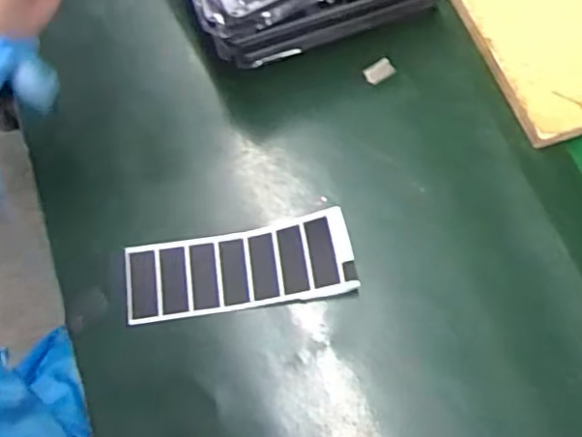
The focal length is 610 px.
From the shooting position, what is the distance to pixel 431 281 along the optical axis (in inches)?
16.67

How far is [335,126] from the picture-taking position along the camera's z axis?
18.84 inches

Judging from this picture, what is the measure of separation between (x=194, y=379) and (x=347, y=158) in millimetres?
198

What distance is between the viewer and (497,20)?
19.31 inches

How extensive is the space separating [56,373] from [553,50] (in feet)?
1.674

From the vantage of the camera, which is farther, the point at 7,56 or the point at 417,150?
the point at 417,150

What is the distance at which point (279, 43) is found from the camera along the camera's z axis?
46.8 cm

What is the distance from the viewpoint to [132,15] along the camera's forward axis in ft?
1.717

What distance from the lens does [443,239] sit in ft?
1.413

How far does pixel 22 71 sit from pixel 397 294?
0.931ft

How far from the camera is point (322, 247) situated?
0.425 metres

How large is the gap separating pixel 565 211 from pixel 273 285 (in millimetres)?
219

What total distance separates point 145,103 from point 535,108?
0.306 metres

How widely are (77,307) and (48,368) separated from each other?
17.3cm

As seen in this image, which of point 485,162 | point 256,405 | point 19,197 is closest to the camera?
point 256,405

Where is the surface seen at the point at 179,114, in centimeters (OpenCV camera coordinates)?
(-9.1, -8.4, 49.2)

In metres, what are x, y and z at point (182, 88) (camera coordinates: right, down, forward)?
(-0.090, -0.107, 0.501)

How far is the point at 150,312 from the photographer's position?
0.426 m

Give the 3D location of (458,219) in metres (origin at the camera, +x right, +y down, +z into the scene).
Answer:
(0.120, 0.001, 0.434)

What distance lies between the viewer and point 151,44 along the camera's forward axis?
515 millimetres

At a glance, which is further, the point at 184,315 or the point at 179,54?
the point at 179,54

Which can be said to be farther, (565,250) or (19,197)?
(19,197)

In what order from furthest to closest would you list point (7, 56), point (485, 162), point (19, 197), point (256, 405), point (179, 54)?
1. point (19, 197)
2. point (179, 54)
3. point (485, 162)
4. point (256, 405)
5. point (7, 56)
